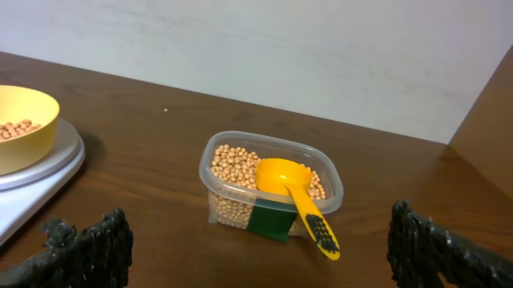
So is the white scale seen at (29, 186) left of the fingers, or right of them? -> Left
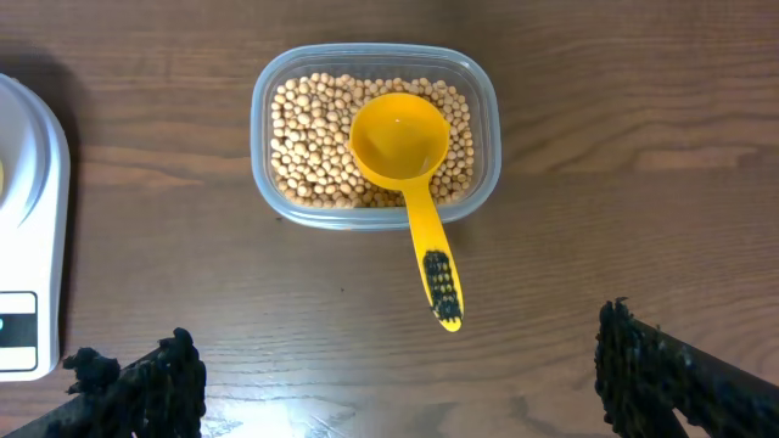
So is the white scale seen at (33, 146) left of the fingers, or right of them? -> Left
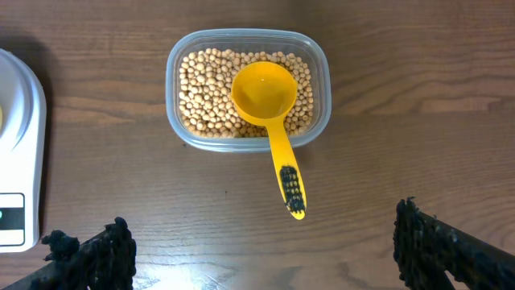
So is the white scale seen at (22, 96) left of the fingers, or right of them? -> Left
